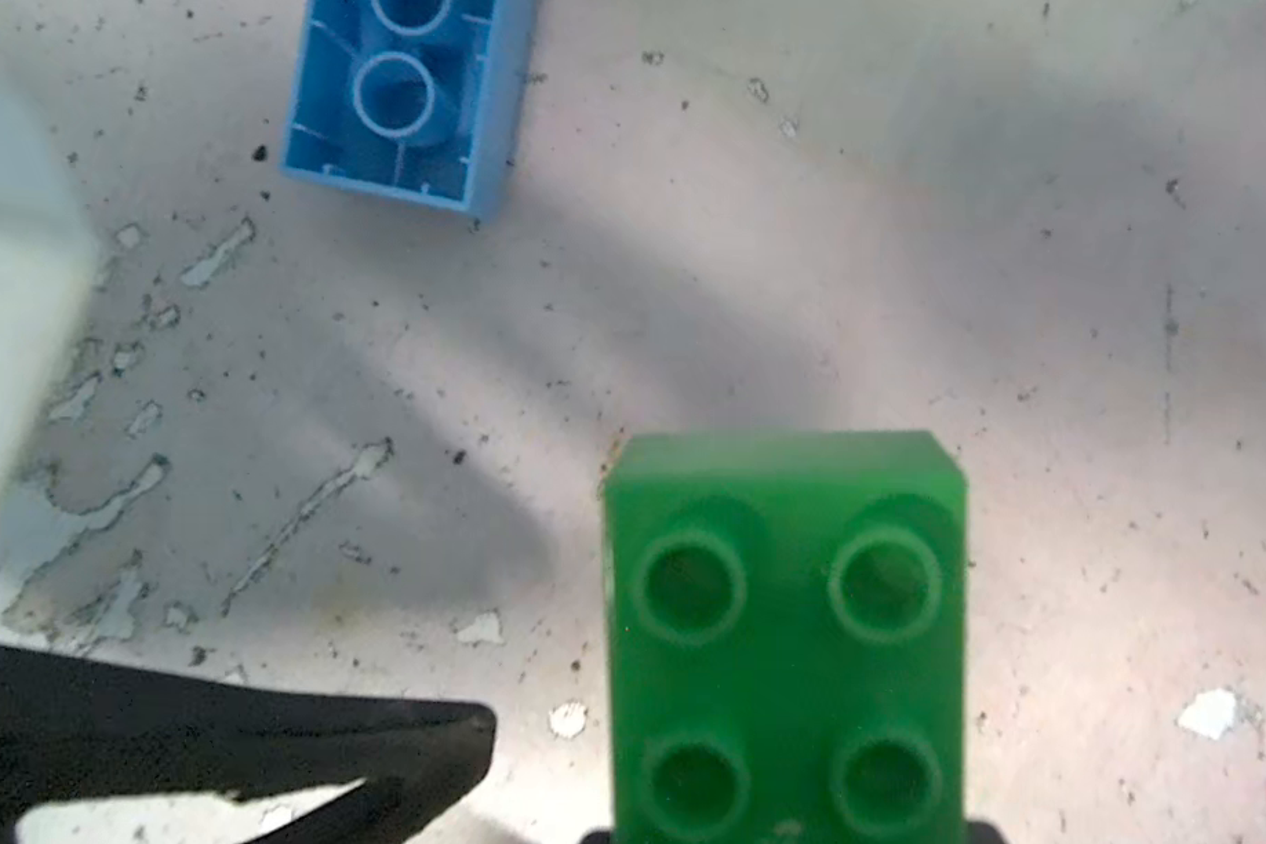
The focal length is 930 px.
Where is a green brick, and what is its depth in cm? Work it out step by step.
Position in the image: (786, 803)
Endpoints: (614, 783), (961, 783)
Apparent span = 961 − 614 = 347 px
Physical span ≈ 2.9 cm
Depth = focal length × physical span / apparent span = 930 × 2.9 / 347 = 7.8 cm
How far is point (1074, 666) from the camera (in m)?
0.19
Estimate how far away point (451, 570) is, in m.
0.18
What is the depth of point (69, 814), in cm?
17.3
